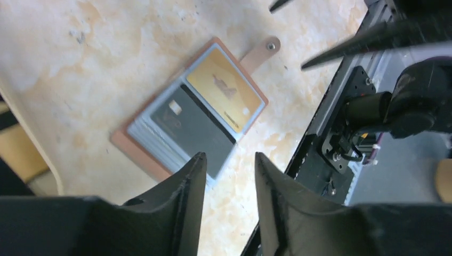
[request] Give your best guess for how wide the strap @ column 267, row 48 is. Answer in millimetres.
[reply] 21 mm
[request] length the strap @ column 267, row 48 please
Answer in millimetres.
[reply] 52 mm
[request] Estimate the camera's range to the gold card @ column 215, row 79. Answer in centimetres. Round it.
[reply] 25 cm
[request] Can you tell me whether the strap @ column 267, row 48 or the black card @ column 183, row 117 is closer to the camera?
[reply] the black card
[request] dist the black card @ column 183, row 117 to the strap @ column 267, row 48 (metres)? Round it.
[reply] 0.14 m
